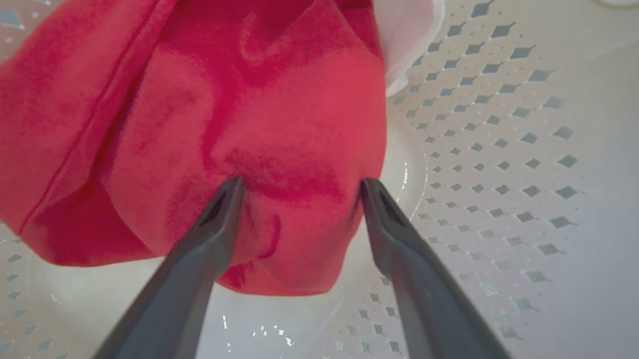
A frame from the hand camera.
Looking at this photo, what's the depth of point 408,124? Measure in inches. Return JSON.
=> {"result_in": 7.6}
Looking at this photo, what's the depth of point 561,190? Measure in inches. Return JSON.
=> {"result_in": 5.0}
Looking at this photo, what's the depth of point 283,335? Measure in inches. Return JSON.
=> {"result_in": 7.9}
Looking at this photo, what's the depth of point 505,306? Measure in inches. Return JSON.
=> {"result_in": 5.0}
Looking at this photo, what's the depth of point 451,258? Measure in inches. Return JSON.
=> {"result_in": 6.4}
Looking at this photo, what's the depth of point 473,79? Measure in inches. Return JSON.
=> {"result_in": 5.7}
need distance point 451,258 to point 621,243
Measure in inches. Return JSON.
=> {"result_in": 2.7}
